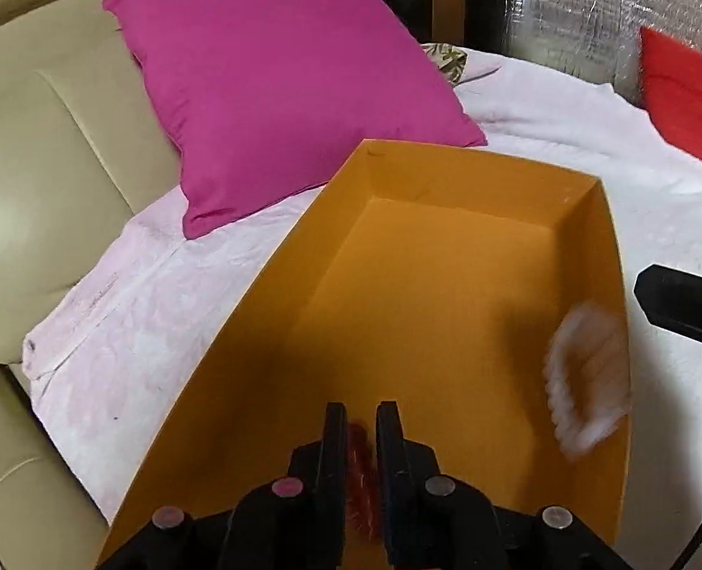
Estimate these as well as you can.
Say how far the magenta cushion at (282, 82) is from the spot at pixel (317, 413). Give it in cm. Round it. around 31cm
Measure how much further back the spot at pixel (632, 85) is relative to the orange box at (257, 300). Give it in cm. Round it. around 51cm
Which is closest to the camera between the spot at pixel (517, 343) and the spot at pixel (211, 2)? the spot at pixel (517, 343)
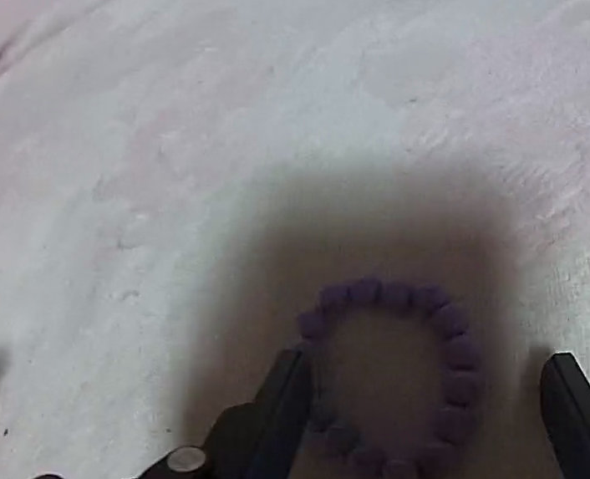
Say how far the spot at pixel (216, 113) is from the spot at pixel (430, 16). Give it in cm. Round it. around 11cm
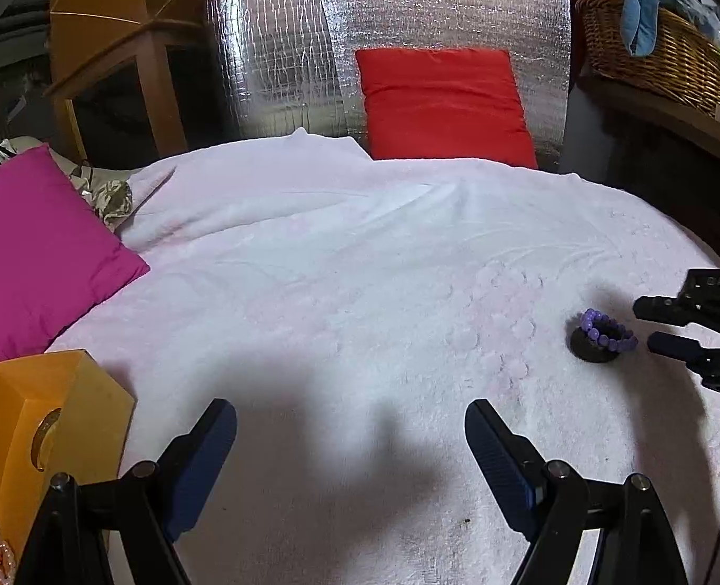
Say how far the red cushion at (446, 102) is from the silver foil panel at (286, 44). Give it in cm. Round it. around 47cm
